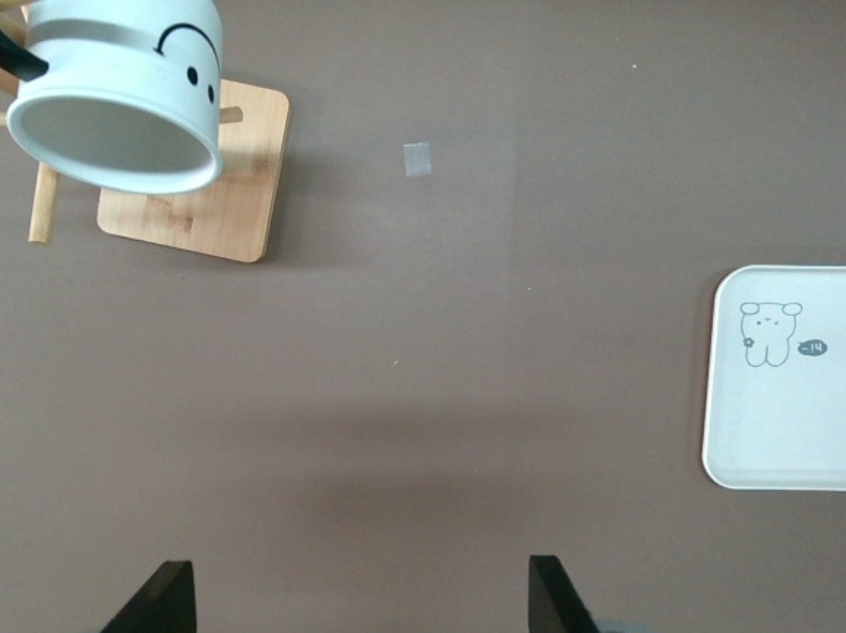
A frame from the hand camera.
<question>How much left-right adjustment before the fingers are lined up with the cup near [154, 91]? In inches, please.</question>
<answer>4.0 in left</answer>
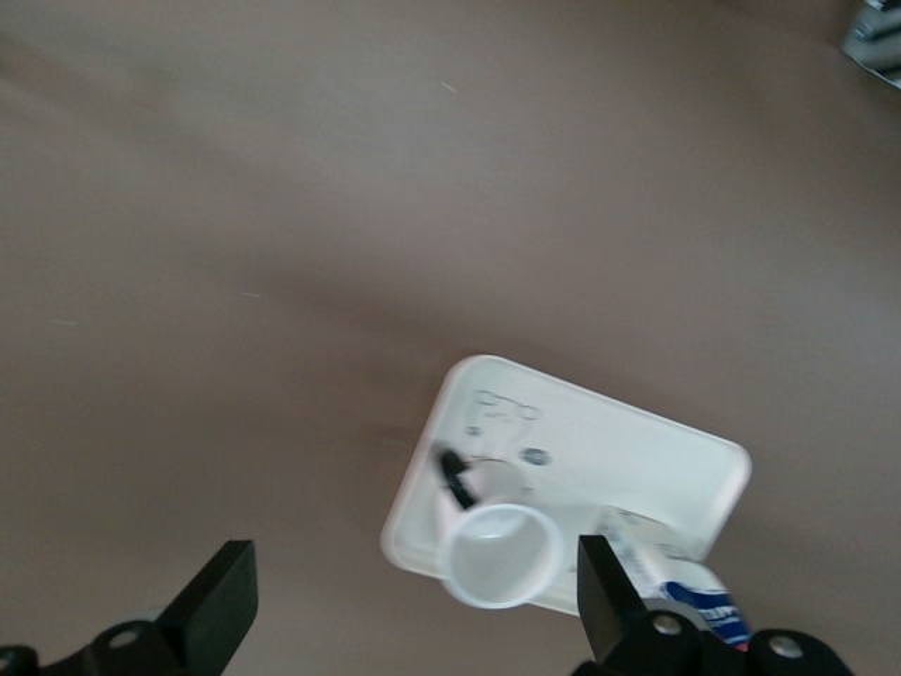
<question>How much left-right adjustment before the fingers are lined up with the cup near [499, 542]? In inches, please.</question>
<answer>1.9 in right</answer>
